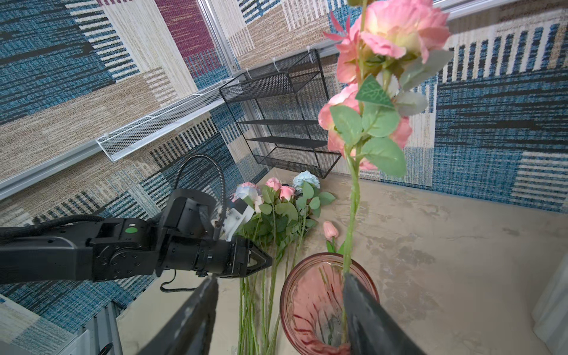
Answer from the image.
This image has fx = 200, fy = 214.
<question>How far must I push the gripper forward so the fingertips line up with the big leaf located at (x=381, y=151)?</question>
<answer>About 3.3 in, forward only.</answer>
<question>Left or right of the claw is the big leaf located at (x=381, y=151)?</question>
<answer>The big leaf located at (x=381, y=151)? right.</answer>
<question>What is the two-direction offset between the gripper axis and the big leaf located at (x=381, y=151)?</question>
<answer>It's 3.0 in to the right and 1.4 in up in the gripper's frame.</answer>
